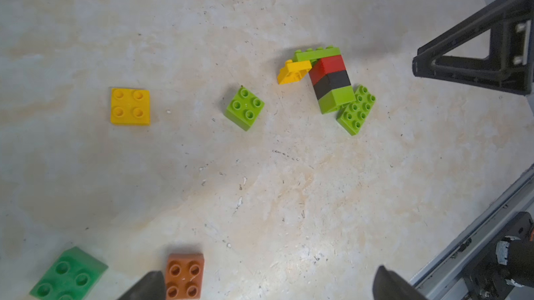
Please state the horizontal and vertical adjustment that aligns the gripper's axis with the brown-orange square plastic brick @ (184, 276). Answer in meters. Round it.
The sideways and vertical offset from the gripper's axis to the brown-orange square plastic brick @ (184, 276) is 0.07 meters left and 0.09 meters down.
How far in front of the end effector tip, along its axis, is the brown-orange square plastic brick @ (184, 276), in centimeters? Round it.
Estimated 6 centimeters.
